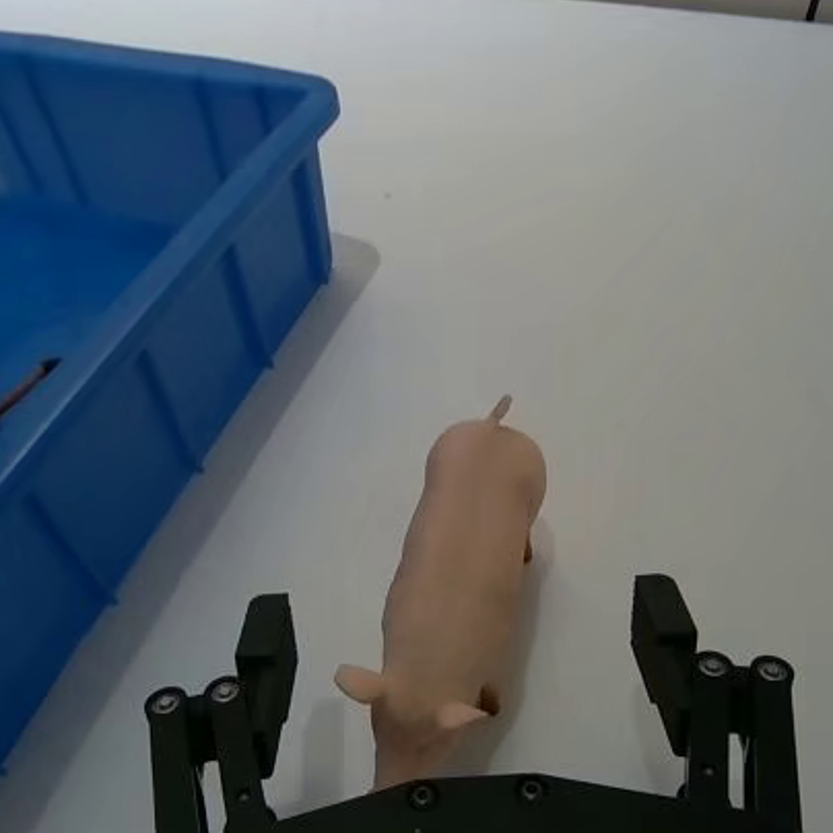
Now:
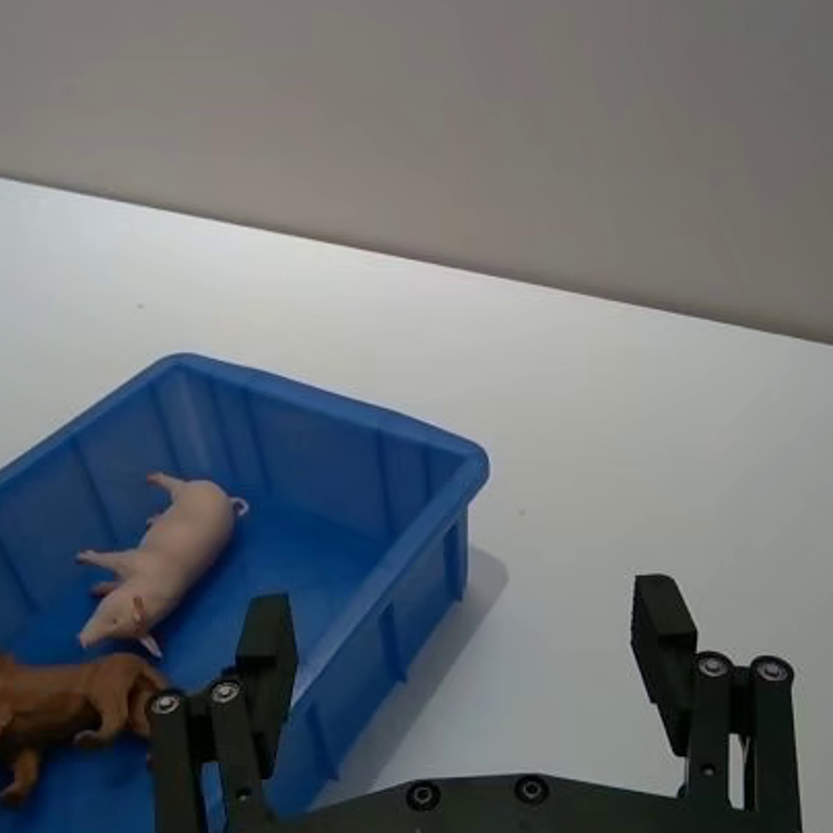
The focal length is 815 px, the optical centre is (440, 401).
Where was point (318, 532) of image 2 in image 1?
[150, 238]
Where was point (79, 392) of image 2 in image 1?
out of view
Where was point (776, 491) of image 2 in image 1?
[661, 150]
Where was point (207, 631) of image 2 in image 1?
[25, 351]
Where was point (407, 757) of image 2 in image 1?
[280, 441]
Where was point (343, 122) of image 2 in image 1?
out of view
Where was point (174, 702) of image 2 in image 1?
on the gripper
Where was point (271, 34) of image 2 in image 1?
out of view
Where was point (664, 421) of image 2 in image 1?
[537, 97]
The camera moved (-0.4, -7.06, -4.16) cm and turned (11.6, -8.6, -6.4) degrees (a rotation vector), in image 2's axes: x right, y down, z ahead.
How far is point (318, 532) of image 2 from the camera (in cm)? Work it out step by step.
Same point in image 1: (150, 238)
Lens distortion: small
Without the rotation = (150, 238) rotated by (-11.6, 8.6, 6.4) degrees = (296, 385)
Disparity in y = 385 - 532 = -147 px
Pixels from centre = 385 - 401 = -16 px
Depth = (focal length · move down - pixels from centre · move ahead) / disparity = (815 · (-7.06) - (-16) · (-4.16)) / (-147) = (-5753.9 - 66.56) / (-147) = -5820.46 / (-147) = 39.6 cm
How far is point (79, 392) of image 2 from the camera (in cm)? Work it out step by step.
Same point in image 1: out of view, so can't triangulate
Depth by eye ≈ 50.5 cm
